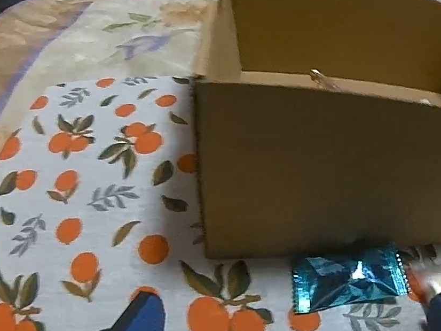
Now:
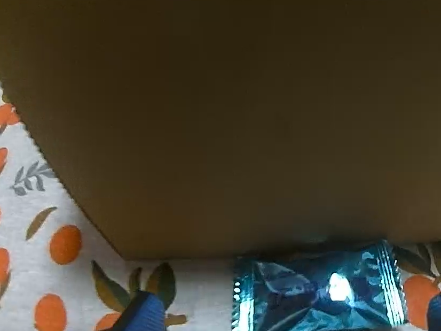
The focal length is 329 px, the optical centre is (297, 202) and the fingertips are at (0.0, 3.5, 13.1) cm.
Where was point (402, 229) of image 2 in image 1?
[405, 235]
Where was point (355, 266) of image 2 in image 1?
[373, 257]
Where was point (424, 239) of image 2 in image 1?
[416, 242]
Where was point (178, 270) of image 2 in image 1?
[251, 265]
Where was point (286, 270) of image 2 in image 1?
[328, 261]
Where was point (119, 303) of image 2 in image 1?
[208, 290]
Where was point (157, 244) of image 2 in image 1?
[243, 244]
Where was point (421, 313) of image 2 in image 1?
[417, 291]
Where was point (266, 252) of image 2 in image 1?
[314, 250]
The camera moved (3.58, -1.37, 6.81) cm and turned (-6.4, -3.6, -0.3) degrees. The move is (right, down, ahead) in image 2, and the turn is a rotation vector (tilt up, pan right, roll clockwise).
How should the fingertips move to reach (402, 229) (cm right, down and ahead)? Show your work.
Match in image 1: (405, 235)
Lens distortion: small
Corrected for the turn = (405, 235) rotated by (6.4, 3.6, 0.3) degrees = (428, 199)
Shift in y = 199 - 229 = -30 px
Pixels from centre = 199 - 202 = -3 px
Depth = (focal length × move down - pixels from centre × move ahead) / shift = (329 × (-1.37) - (-3) × 6.81) / (-30) = (-450.73 - (-20.43)) / (-30) = -430.3 / (-30) = 14.3 cm
Right of the camera ≈ 4.8 cm
Down from the camera ≈ 1.2 cm
Offset = (right, down, depth) - fingertips = (4.8, 1.2, 14.3) - (0.0, 3.5, 13.1) = (4.8, -2.3, 1.2) cm
Would the fingertips close on that exact spot? no
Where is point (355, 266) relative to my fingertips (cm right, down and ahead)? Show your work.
Match in image 1: (373, 257)
Lens distortion: small
Corrected for the turn = (373, 257) rotated by (6.4, 3.6, 0.3) degrees = (394, 221)
Shift in y = 221 - 266 = -45 px
Pixels from centre = 221 - 202 = 19 px
Depth = (focal length × move down - pixels from centre × move ahead) / shift = (329 × (-1.37) - 19 × 6.81) / (-45) = (-450.73 - 129.39) / (-45) = -580.12 / (-45) = 12.9 cm
Right of the camera = (x - centre x) × depth / focal length = (355 - 297) × 12.9 / 329 = 2.3 cm
Down from the camera = (y - centre y) × depth / focal length = (266 - 202) × 12.9 / 329 = 2.5 cm
Offset = (right, down, depth) - fingertips = (2.3, 2.5, 12.9) - (0.0, 3.5, 13.1) = (2.3, -1.0, -0.2) cm
Would the fingertips close on that exact spot? maybe
